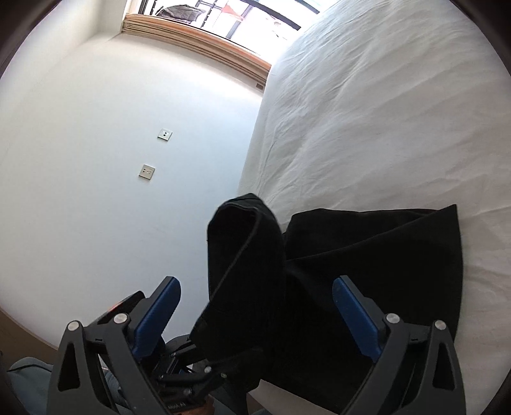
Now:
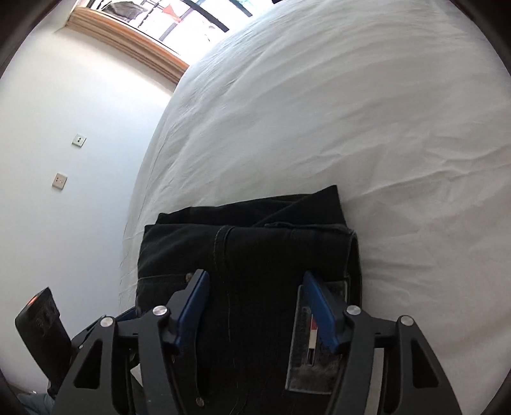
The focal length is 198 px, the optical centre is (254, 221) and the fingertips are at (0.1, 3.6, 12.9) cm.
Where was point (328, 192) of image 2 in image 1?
[450, 210]
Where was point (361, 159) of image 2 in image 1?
[473, 184]
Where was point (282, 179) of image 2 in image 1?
[416, 194]
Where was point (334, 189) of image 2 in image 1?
[454, 208]
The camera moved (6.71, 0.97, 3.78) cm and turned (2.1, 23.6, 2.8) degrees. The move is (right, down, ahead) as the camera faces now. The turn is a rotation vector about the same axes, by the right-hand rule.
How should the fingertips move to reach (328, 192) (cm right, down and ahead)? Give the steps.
In image 1: (450, 210)
Lens distortion: too large to triangulate
Depth ≈ 13.2 cm
Right of the camera ≈ 5.2 cm
Down from the camera ≈ -2.0 cm
Offset = (right, down, depth) - fingertips = (5.2, -2.0, 13.2) - (0.1, 3.6, 12.9) = (5.1, -5.6, 0.3) cm
Between the fingers? no
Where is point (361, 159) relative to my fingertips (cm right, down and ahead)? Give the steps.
In image 1: (473, 184)
Lens distortion: too large to triangulate
Depth ≈ 12.9 cm
Right of the camera ≈ 8.1 cm
Down from the camera ≈ -4.7 cm
Offset = (right, down, depth) - fingertips = (8.1, -4.7, 12.9) - (0.1, 3.6, 12.9) = (8.0, -8.3, 0.0) cm
Between the fingers? no
